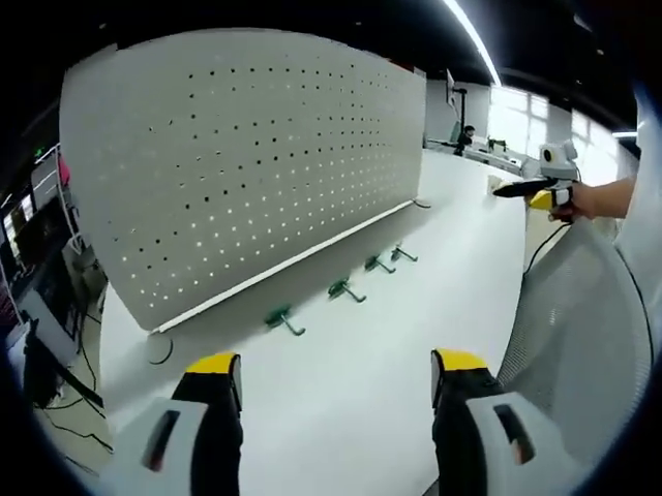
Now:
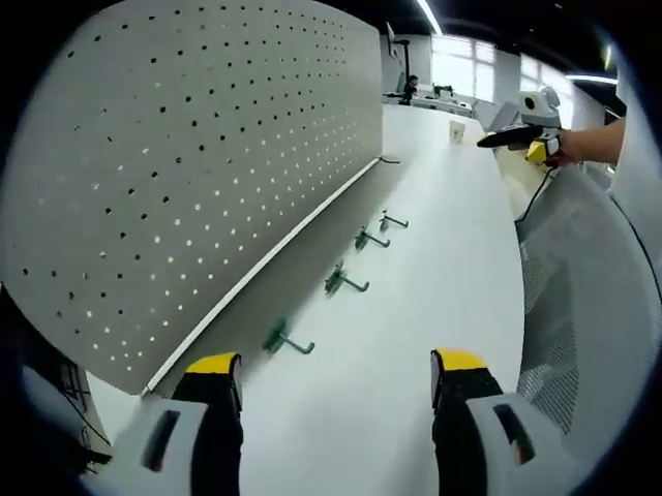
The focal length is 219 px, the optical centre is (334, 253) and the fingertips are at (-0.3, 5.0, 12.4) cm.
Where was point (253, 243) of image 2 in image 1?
[283, 245]
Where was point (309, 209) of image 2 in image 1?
[336, 231]
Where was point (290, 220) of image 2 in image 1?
[317, 235]
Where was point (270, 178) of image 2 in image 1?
[307, 197]
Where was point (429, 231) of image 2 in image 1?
[435, 268]
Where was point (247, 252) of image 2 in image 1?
[276, 250]
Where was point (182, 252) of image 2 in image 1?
[226, 234]
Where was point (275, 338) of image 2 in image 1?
[276, 318]
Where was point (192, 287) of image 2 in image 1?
[226, 262]
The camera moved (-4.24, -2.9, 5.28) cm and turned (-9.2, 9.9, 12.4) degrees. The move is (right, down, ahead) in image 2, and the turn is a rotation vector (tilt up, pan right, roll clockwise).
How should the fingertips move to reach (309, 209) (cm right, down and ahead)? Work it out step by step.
Same point in image 1: (336, 231)
Lens distortion: small
Without the rotation = (336, 231) rotated by (9.2, -9.9, -12.4) degrees = (289, 198)
Disparity in x = 289 - 309 = -20 px
Pixels from centre = 289 - 334 = -45 px
Depth = (focal length * move right - pixels from centre * move ahead) / disparity = (219 * (-4.24) - (-45) * 5.28) / (-20) = (-928.56 - (-237.6)) / (-20) = -690.96 / (-20) = 34.5 cm
Right of the camera = (x - centre x) * depth / focal length = (309 - 334) * 34.5 / 219 = -3.9 cm
Down from the camera = (y - centre y) * depth / focal length = (209 - 253) * 34.5 / 219 = -6.9 cm
Offset = (right, down, depth) - fingertips = (-3.9, -6.9, 34.5) - (-0.3, 5.0, 12.4) = (-3.6, -11.9, 22.1) cm
Between the fingers? no
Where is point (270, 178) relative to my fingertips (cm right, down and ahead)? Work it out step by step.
Same point in image 1: (307, 197)
Lens distortion: too large to triangulate
Depth by eye ~ 25.4 cm
Right of the camera ~ -8.0 cm
Down from the camera ~ -9.4 cm
Offset = (right, down, depth) - fingertips = (-8.0, -9.4, 25.4) - (-0.3, 5.0, 12.4) = (-7.7, -14.4, 13.0) cm
Between the fingers? no
